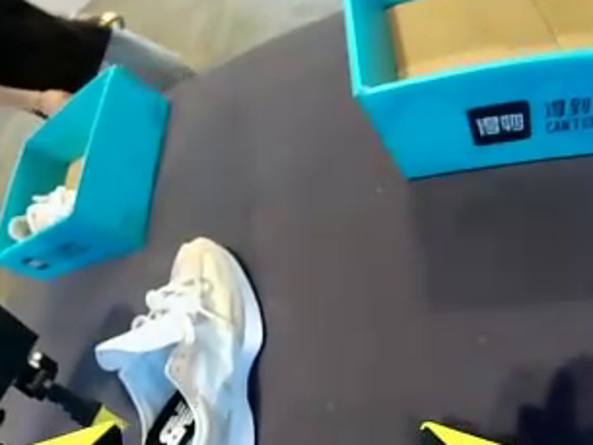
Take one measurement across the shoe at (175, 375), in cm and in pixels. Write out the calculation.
Physical size: about 15.0 cm
Edge pixels: (129, 392), (259, 346)
Size in the image = sqrt((259 - 129)^2 + (392 - 346)^2) = 138 px
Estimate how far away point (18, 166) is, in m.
0.76
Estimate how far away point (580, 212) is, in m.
0.29
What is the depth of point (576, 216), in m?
0.30
